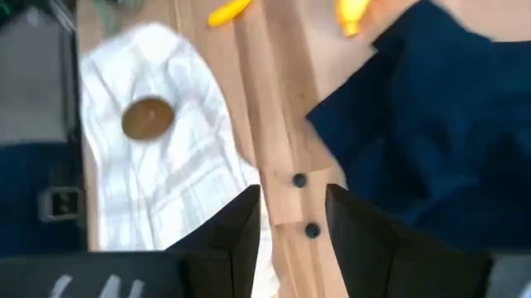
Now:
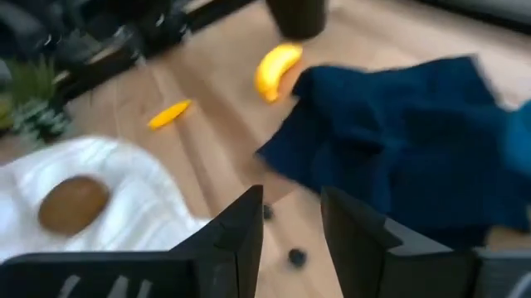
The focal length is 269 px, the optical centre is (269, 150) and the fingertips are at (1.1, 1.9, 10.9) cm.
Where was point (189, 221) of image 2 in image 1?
[236, 167]
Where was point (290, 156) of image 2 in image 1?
[341, 130]
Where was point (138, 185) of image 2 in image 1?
[196, 116]
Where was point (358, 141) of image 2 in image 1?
[411, 166]
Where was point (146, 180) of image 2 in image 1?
[203, 105]
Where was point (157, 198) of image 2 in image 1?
[211, 134]
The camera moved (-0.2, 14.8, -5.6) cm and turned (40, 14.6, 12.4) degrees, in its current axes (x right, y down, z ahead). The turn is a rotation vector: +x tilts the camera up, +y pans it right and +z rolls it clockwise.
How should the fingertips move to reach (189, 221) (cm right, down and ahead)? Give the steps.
Same point in image 1: (236, 167)
Lens distortion: small
With the camera's turn undone = (236, 167) rotated by (-40, -14.6, -12.4) degrees = (165, 441)
Parallax in y = 441 − 221 = 220 px
Pixels from centre = 441 − 150 = 291 px
Depth = (focal length × move down − pixels from centre × move ahead) / parallax = (269 × 14.8 − 291 × (-5.6)) / 220 = (3981.2 − (-1629.6)) / 220 = 5610.8 / 220 = 25.5 cm
Right of the camera = (x − centre x) × depth / focal length = (189 − 269) × 25.5 / 269 = -7.6 cm
Down from the camera = (y − centre y) × depth / focal length = (221 − 150) × 25.5 / 269 = 6.7 cm
From the fingertips = (right, down, depth) − fingertips = (-7.6, 6.7, 25.5) − (1.1, 1.9, 10.9) = (-8.7, 4.8, 14.6) cm
Would closing now pinch that exact spot? no
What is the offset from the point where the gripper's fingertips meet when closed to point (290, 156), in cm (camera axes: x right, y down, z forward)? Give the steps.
Same point in image 1: (341, 130)
Lens distortion: small
With the camera's turn undone = (341, 130) rotated by (-40, -14.6, -12.4) degrees = (292, 328)
Parallax in y = 328 − 156 = 172 px
Pixels from centre = 328 − 150 = 178 px
Depth = (focal length × move down − pixels from centre × move ahead) / parallax = (269 × 14.8 − 178 × (-5.6)) / 172 = (3981.2 − (-996.8)) / 172 = 4978 / 172 = 28.9 cm
Right of the camera = (x − centre x) × depth / focal length = (290 − 269) × 28.9 / 269 = 2.3 cm
Down from the camera = (y − centre y) × depth / focal length = (156 − 150) × 28.9 / 269 = 0.6 cm
From the fingertips = (right, down, depth) − fingertips = (2.3, 0.6, 28.9) − (1.1, 1.9, 10.9) = (1.2, -1.3, 18.0) cm
Would closing now pinch that exact spot? no
